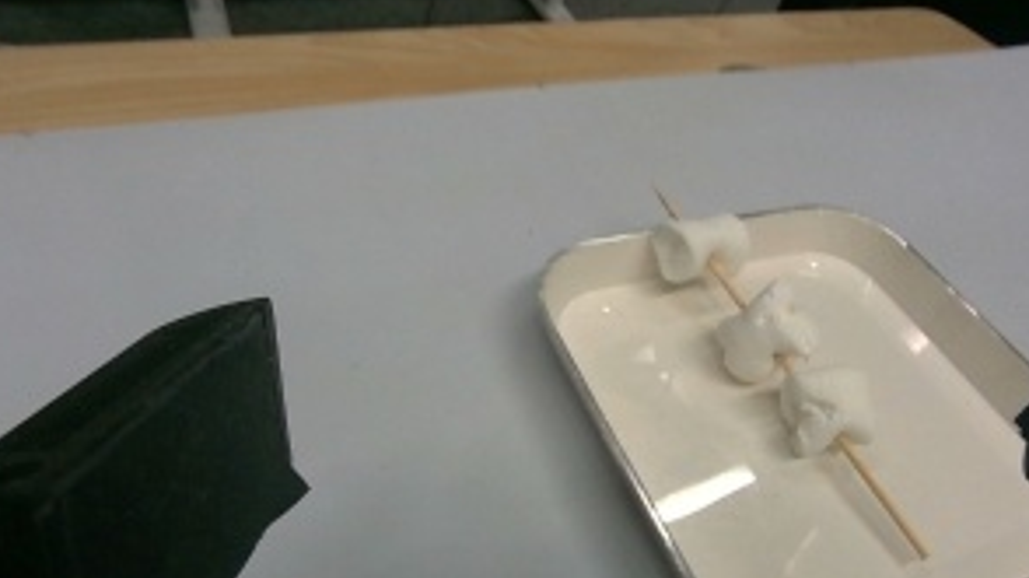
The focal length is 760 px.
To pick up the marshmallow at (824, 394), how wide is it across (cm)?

Roughly 2.6 centimeters.

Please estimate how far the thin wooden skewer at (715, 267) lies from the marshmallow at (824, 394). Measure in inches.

2.6 inches or so.

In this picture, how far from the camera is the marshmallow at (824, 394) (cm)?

Its depth is about 22.5 centimeters.

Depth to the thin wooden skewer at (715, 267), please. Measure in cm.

Roughly 27.2 centimeters.

